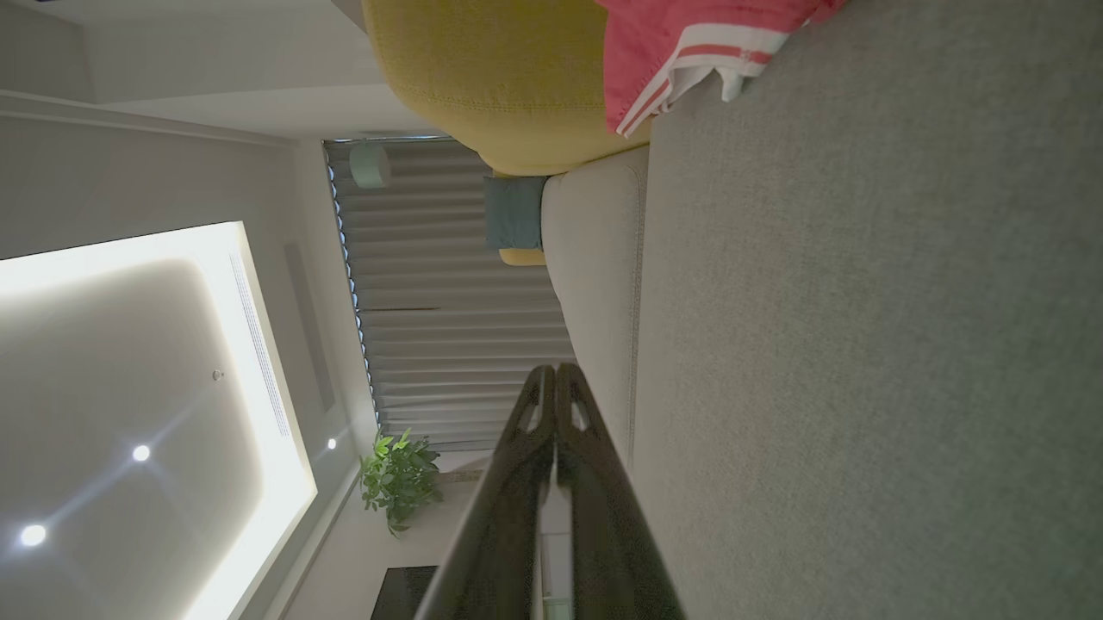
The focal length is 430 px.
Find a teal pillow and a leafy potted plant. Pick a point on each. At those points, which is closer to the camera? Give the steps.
Teal pillow: at (514, 195), depth ~ 271.4 cm
Leafy potted plant: at (400, 470), depth ~ 353.9 cm
Comparison: 271.4 < 353.9
Closer to the camera: teal pillow
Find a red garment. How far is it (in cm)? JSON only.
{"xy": [713, 44], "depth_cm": 16.3}
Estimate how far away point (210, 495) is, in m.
2.456
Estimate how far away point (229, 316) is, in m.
2.667
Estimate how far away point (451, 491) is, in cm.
386.7
